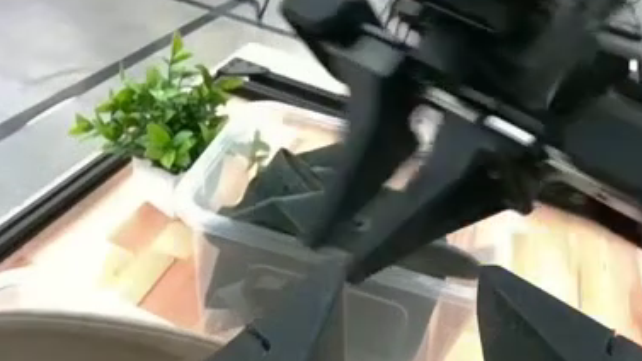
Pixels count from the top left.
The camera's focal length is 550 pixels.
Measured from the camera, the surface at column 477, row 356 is 56.1 cm away.
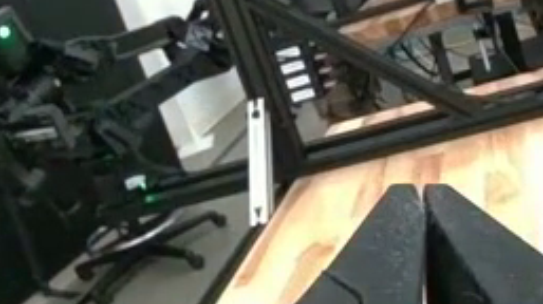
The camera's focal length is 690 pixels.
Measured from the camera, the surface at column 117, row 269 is 309.6 cm away.
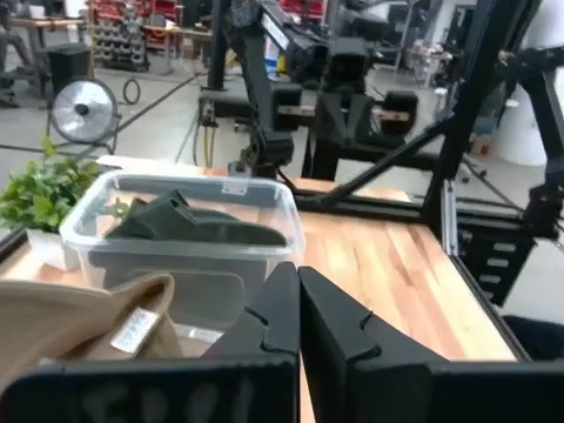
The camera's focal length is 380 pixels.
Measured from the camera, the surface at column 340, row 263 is 64.7 cm away.
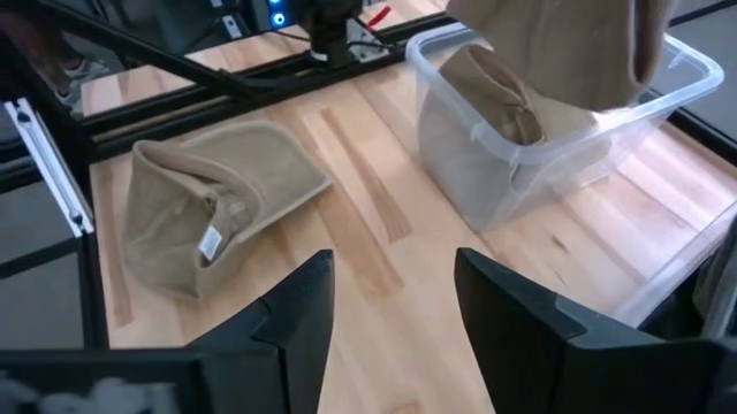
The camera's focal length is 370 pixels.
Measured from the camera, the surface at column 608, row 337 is 6.1 cm away.
